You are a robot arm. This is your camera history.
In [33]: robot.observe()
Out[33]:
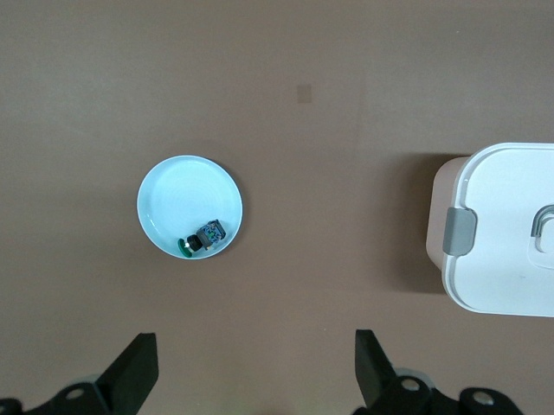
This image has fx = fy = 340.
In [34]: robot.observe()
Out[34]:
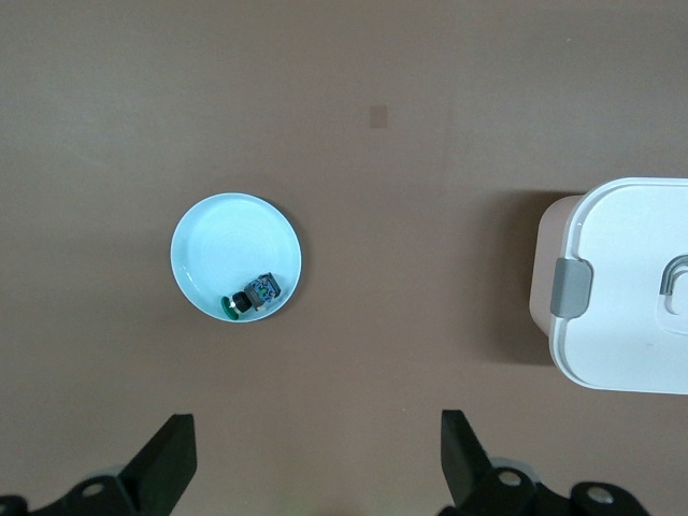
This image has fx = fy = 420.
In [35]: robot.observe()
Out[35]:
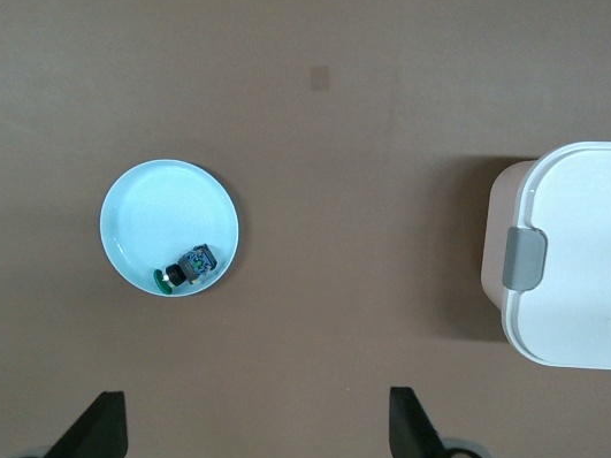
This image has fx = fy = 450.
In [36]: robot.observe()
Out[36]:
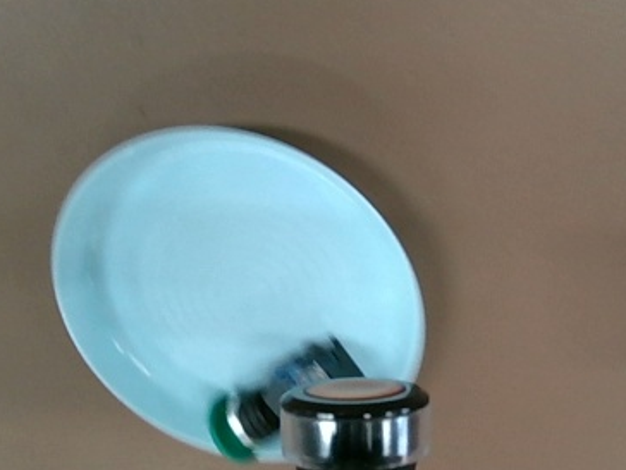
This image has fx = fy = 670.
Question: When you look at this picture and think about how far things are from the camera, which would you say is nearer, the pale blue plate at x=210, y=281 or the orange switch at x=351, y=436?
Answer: the orange switch

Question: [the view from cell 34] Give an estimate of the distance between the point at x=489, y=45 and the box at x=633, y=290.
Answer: about 35.1 centimetres

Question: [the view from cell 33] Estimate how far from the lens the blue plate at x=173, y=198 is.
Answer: about 59.7 centimetres

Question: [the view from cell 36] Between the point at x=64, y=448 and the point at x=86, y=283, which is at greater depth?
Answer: the point at x=64, y=448

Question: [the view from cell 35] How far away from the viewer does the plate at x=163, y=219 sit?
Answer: about 59.6 centimetres

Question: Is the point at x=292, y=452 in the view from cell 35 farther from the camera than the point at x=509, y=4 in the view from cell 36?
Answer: yep

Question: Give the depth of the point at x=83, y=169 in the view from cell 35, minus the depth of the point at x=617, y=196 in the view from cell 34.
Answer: 15.1 centimetres

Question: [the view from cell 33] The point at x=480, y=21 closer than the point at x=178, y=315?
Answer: yep

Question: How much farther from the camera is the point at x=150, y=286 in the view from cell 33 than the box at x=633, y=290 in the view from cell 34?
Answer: 18.7 centimetres

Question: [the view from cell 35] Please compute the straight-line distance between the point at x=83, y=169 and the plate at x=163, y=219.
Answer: about 12.7 centimetres

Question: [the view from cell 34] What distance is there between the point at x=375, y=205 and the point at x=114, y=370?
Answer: about 47.4 centimetres

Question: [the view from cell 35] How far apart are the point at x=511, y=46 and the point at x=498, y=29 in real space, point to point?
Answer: about 2.7 centimetres

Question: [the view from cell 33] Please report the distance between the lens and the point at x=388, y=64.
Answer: about 55.0 centimetres

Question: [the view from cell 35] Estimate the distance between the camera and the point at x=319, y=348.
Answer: about 63.5 centimetres

